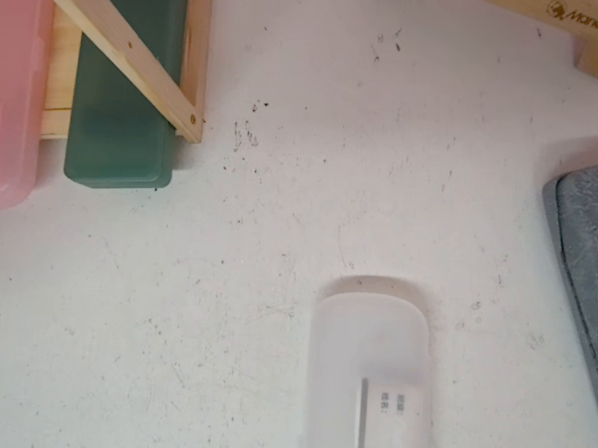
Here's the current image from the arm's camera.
Between the spot at pixel 56,205 and the spot at pixel 590,320, the lens is nearest to the spot at pixel 590,320.
The spot at pixel 149,210 has a depth from the camera of 36.8cm.
The depth at the spot at pixel 142,63 is 27.9cm.
The camera is separated from the spot at pixel 359,79 by 36.4cm.
